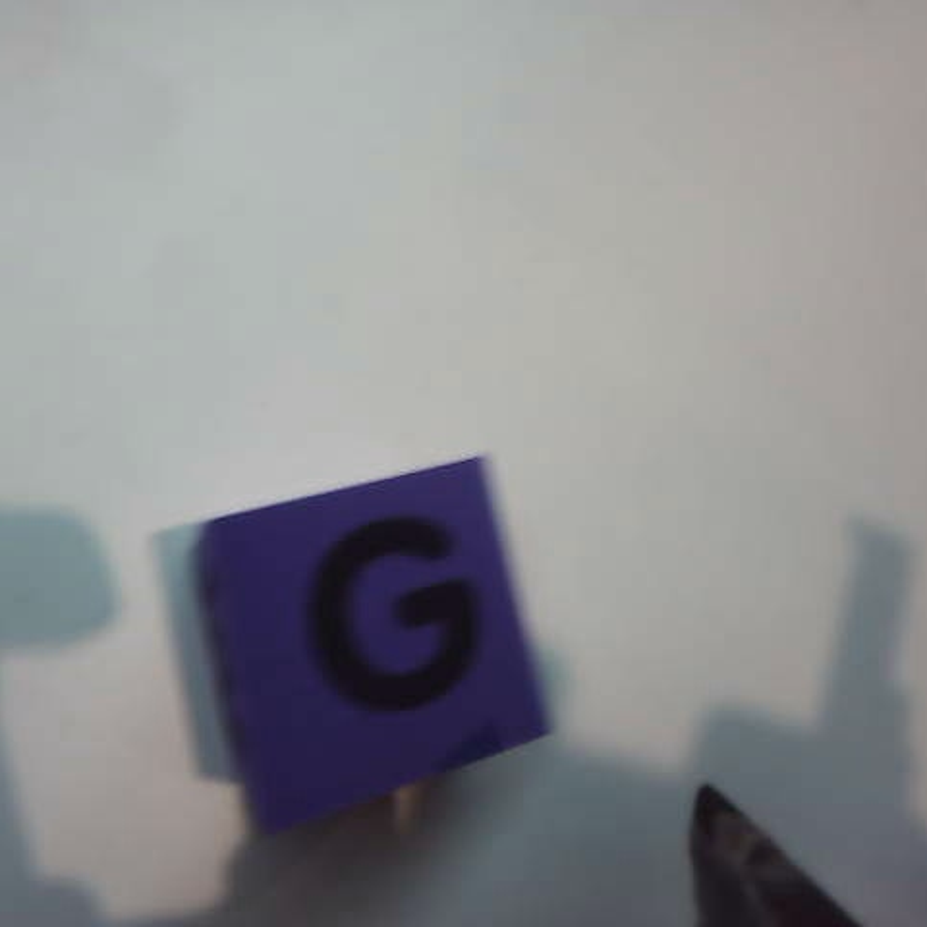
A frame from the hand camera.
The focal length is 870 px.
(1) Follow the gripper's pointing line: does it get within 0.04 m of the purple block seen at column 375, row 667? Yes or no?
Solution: Yes
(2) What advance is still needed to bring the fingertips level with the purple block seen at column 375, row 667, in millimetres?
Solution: 45 mm
